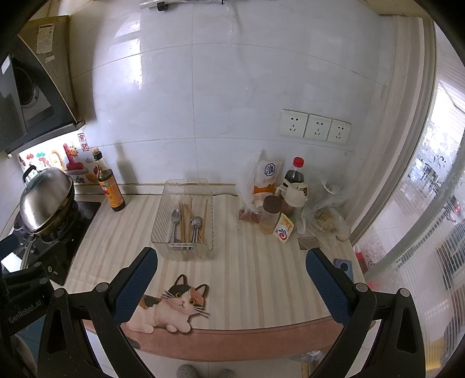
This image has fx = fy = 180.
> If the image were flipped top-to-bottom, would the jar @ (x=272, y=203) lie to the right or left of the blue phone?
left
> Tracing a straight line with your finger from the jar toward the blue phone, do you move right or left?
right
